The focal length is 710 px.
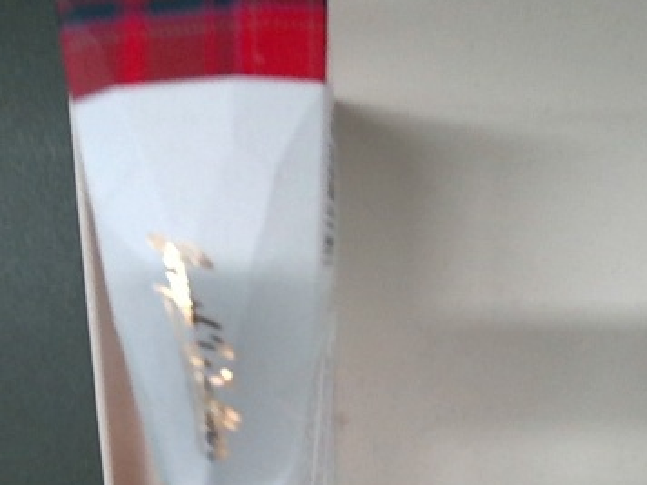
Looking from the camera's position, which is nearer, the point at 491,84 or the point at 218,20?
the point at 218,20

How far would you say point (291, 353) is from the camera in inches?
3.74

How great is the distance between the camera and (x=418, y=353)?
207mm

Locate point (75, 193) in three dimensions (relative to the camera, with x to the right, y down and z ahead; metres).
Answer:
(-0.077, -0.015, 0.218)

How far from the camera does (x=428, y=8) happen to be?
0.212 metres

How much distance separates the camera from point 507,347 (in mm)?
206

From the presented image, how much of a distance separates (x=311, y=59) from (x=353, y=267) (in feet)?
0.403

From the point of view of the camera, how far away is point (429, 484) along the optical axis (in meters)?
0.206

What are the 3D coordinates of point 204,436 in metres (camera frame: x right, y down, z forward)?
(-0.016, 0.026, 0.091)

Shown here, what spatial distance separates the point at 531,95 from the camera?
0.211 metres

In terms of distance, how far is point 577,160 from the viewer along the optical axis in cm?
21.0

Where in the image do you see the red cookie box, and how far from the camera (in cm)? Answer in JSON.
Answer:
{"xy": [209, 289], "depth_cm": 9.0}

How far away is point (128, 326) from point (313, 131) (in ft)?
0.117

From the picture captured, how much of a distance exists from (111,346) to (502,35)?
0.490 feet

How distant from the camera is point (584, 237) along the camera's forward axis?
20.9 centimetres

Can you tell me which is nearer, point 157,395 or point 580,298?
point 157,395
